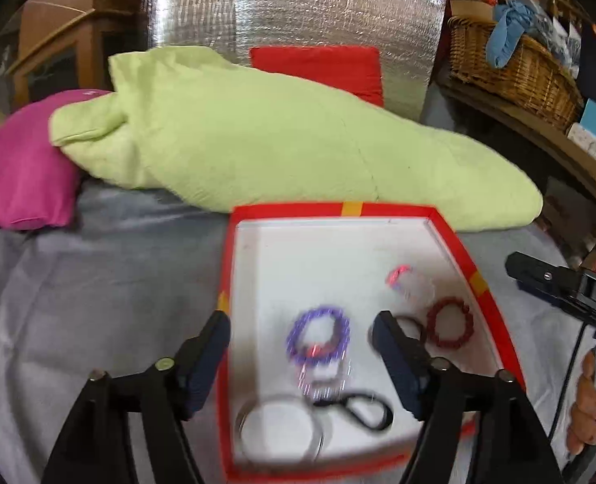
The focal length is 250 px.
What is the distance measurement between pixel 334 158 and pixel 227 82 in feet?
0.53

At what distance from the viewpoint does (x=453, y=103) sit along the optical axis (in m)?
0.76

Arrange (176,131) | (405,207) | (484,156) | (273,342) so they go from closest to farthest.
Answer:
(273,342) → (176,131) → (405,207) → (484,156)

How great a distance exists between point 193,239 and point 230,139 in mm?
129

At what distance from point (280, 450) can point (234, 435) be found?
0.04 meters

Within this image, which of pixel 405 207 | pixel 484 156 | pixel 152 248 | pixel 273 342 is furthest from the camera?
pixel 484 156

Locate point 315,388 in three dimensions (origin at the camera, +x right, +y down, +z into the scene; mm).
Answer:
(14, 113, 168)

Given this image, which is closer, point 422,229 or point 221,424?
point 221,424

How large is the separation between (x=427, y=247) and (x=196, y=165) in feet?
0.94

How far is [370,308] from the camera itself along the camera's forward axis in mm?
220

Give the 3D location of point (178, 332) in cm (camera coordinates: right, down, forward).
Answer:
(-11.0, 8.2, 19.7)

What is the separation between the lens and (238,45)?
23.18 inches

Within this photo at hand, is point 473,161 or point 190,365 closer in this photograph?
point 190,365

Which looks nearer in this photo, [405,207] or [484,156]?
[405,207]

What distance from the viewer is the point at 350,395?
163 millimetres

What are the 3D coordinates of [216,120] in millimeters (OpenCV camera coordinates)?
(-87, -130, 232)

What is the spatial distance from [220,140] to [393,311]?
244 mm

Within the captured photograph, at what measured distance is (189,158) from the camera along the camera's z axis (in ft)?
0.77

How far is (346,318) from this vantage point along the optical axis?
0.21 meters

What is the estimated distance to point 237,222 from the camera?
0.28 metres

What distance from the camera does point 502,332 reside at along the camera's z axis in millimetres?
176

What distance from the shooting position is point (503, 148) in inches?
27.24
